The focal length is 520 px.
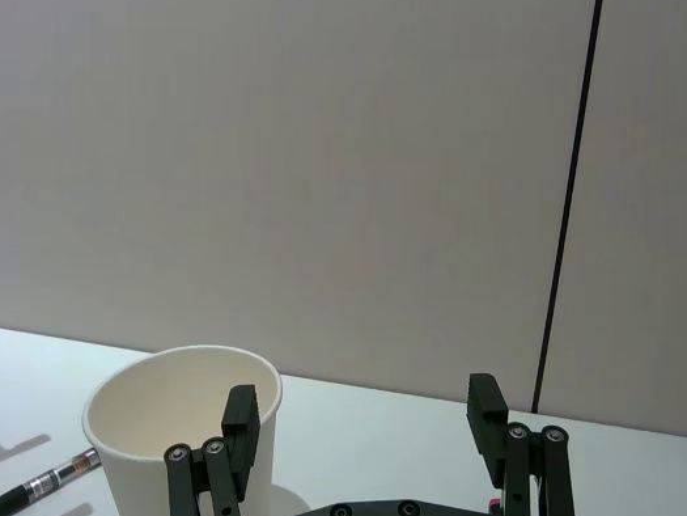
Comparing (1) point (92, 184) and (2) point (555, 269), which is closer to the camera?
(2) point (555, 269)

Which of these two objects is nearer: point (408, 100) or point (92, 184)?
point (408, 100)

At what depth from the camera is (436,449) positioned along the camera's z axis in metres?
0.388

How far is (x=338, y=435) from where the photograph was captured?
40.1cm

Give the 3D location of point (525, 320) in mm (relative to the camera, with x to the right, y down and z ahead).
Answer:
(139, 47, 392)

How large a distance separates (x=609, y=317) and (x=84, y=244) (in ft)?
1.468

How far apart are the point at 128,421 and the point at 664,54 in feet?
1.220

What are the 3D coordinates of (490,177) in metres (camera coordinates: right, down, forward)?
(0.103, -0.057, 0.360)

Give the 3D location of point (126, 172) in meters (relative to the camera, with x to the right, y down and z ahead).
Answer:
(-0.183, -0.073, 0.435)

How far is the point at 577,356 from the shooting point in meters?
0.392

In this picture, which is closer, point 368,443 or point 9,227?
point 368,443

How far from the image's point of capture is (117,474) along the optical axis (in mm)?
219

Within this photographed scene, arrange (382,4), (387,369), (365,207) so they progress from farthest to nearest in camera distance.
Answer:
(387,369) → (365,207) → (382,4)

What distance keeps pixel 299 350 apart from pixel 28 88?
12.56 inches

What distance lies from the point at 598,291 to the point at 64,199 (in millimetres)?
451

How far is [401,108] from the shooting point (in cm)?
35.8

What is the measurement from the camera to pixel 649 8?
0.299 m

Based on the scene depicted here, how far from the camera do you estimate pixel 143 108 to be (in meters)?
0.409

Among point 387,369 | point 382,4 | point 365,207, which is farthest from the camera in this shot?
point 387,369

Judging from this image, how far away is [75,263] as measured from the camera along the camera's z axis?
485 mm

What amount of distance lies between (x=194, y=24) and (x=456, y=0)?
7.43 inches

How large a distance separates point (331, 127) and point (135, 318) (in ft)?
0.881

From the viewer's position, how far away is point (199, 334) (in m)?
0.478
